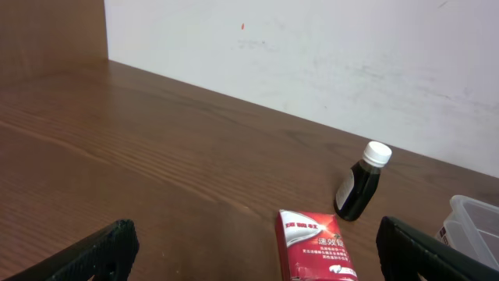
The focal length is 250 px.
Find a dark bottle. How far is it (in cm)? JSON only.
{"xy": [357, 188], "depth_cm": 33.0}
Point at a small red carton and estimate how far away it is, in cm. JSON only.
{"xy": [314, 254], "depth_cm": 24.9}
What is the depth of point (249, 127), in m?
0.52
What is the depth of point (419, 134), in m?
0.55
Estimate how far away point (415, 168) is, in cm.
51.7
